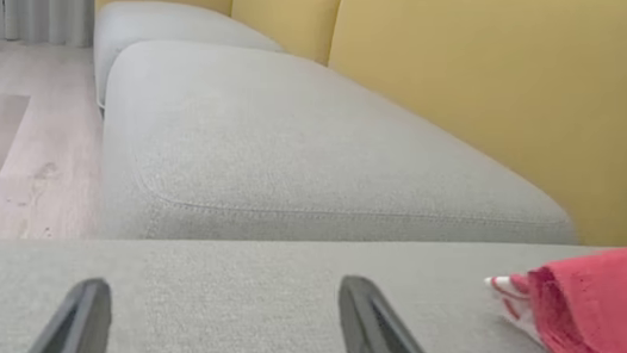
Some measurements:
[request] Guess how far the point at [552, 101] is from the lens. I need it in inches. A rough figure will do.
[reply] Around 36 in.
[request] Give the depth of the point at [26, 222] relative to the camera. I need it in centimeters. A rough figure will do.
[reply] Around 118 cm.
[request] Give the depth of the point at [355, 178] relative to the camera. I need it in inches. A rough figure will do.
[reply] Around 27 in.
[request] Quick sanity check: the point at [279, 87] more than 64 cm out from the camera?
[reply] Yes.
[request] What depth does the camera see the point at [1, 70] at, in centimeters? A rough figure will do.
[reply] Around 247 cm.
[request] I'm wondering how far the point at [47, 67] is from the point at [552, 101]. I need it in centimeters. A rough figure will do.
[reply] Around 245 cm.
